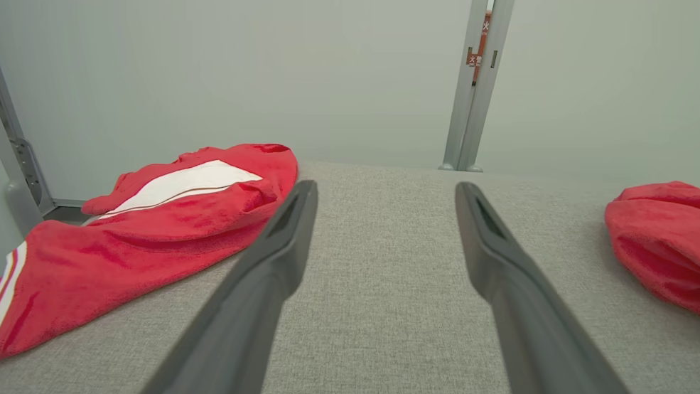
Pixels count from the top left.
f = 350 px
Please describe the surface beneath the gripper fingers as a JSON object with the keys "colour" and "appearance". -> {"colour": "grey", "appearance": "flat and fabric-like"}
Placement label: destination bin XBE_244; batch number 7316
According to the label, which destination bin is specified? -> The specified destination bin is XBE_244.
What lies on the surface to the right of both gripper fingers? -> A red fabric item
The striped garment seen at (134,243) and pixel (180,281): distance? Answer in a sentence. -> That's roughly 0.047m.
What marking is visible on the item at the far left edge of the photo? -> White stripes
